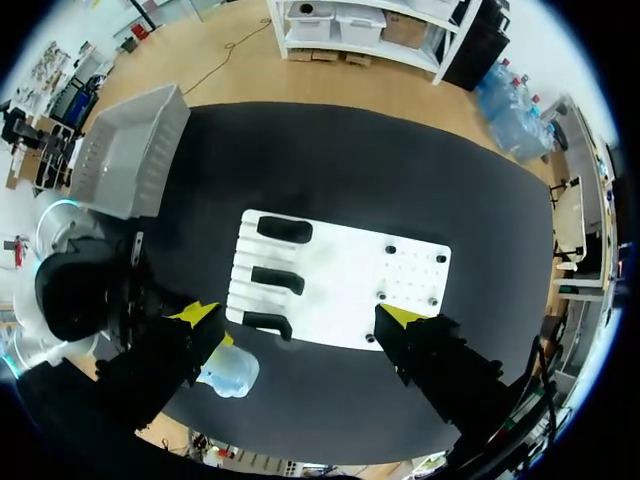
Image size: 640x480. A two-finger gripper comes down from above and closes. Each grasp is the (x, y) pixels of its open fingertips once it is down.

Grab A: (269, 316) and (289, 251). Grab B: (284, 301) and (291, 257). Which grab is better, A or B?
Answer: B

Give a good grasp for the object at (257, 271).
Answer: [[277, 293], [283, 261]]

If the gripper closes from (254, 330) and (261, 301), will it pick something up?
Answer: Yes

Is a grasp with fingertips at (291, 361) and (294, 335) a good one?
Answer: No

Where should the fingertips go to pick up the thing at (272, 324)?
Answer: [[268, 334], [272, 306]]

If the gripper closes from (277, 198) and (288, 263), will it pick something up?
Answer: Yes

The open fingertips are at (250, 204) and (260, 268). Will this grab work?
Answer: No

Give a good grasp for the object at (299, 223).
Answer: [[282, 249], [290, 212]]

